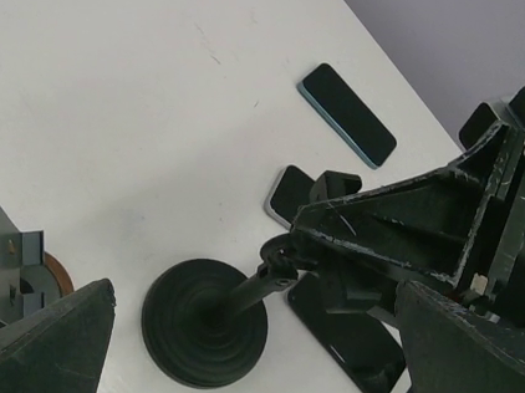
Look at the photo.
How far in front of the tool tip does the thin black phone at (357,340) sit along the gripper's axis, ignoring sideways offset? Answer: 15.0 centimetres
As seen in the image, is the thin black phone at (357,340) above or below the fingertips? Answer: below
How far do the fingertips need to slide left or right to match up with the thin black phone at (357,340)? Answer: right by 10.2 centimetres
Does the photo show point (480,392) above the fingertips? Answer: no
